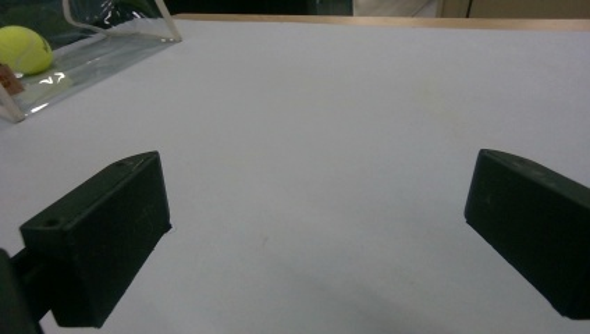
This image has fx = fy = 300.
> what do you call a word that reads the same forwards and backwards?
a palindrome
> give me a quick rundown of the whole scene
Two dark gripper fingers are spread open over a mostly empty white surface. At the upper left there's a clear plastic container or bin with a yellow-green ball and a small brownish item in or behind it. The far edge of the surface has a wood-coloured strip with a dark background beyond.
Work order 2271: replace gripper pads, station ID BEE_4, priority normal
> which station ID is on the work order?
BEE_4
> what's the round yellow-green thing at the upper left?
a tennis ball
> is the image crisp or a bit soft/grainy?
It's a bit soft and grainy, with fairly dim, flat lighting.
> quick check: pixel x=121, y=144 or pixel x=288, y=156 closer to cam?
pixel x=288, y=156
